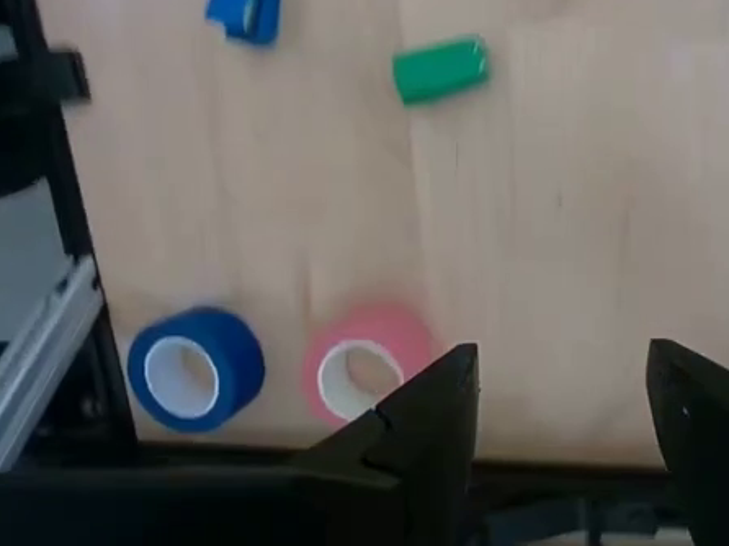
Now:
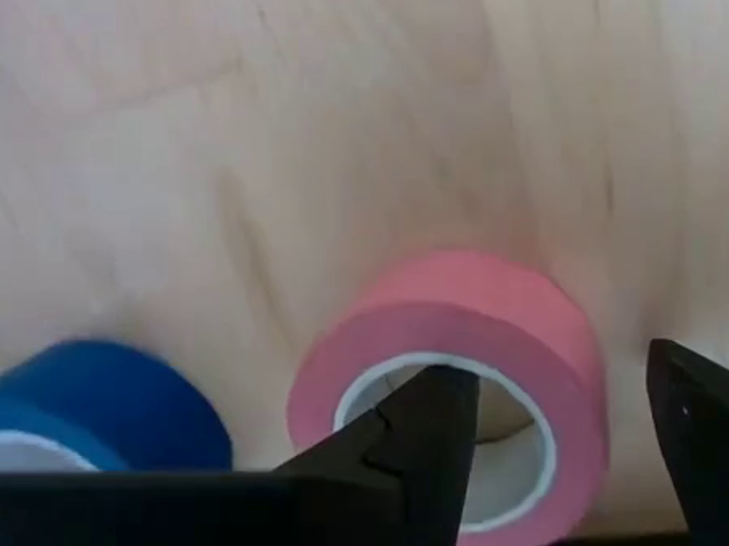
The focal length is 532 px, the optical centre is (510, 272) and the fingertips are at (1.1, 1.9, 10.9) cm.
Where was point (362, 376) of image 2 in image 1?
[335, 349]
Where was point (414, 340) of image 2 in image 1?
[367, 332]
